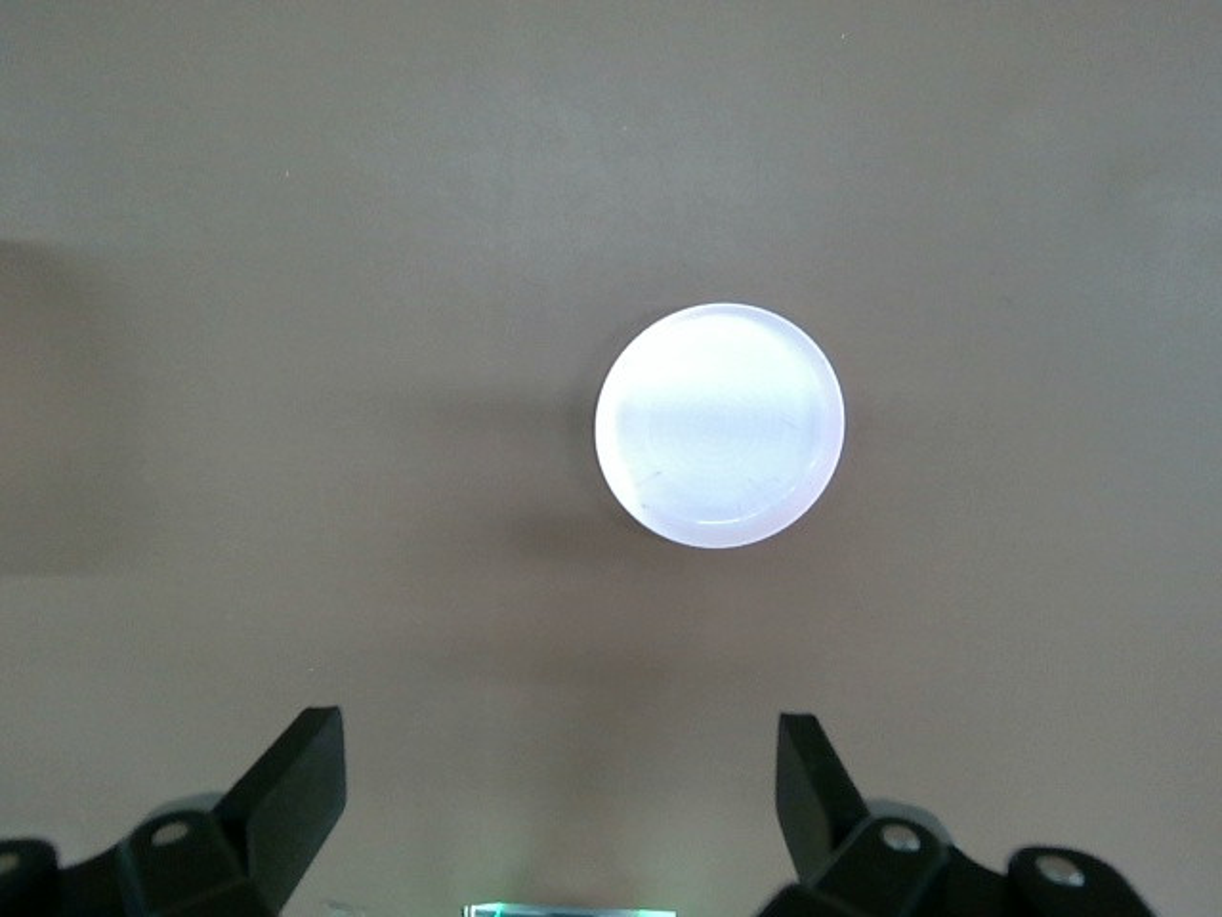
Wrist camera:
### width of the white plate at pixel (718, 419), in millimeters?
My estimate is 184mm.

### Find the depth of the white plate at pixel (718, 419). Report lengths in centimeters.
That's 56.2cm.

